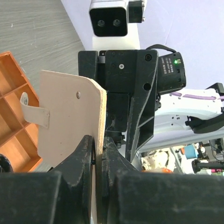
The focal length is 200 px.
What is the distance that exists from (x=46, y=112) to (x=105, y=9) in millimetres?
124

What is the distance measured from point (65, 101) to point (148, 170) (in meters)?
0.852

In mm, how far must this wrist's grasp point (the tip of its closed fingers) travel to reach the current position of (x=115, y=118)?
100

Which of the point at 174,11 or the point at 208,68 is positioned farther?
the point at 208,68

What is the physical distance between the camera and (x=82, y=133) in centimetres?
14.7

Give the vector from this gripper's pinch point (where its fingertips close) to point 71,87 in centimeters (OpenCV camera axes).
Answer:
(-2.0, -3.8, 0.9)

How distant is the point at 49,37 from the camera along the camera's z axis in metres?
0.691

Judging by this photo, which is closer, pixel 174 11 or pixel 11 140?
pixel 11 140

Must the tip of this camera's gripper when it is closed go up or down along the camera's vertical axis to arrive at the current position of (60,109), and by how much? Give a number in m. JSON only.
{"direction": "up", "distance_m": 0.021}

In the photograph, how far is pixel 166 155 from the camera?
1.069 metres

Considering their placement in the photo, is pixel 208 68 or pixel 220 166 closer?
pixel 208 68

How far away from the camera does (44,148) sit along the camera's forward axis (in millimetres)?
199

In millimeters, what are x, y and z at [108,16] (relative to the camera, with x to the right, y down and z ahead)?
(-4, -104, 220)

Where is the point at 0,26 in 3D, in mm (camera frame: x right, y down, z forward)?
(-303, -232, 527)

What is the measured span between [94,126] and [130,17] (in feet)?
0.496

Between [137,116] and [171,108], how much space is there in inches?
9.31

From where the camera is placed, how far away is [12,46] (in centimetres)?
54.3

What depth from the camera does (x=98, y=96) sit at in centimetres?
12.1

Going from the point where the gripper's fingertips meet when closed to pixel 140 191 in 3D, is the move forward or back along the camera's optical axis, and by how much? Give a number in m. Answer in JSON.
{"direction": "back", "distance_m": 0.116}

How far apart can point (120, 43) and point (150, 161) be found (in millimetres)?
855

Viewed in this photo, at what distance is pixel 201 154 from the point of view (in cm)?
141.8

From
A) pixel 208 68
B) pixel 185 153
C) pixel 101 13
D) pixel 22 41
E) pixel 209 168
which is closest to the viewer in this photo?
pixel 101 13

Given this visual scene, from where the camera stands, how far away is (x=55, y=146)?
0.599 ft

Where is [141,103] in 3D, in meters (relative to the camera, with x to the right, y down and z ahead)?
(0.030, -0.009, 0.208)

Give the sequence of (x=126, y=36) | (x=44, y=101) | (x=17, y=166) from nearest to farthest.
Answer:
(x=44, y=101) → (x=126, y=36) → (x=17, y=166)

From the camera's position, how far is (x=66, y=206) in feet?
0.134

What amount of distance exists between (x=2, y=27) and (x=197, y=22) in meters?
0.633
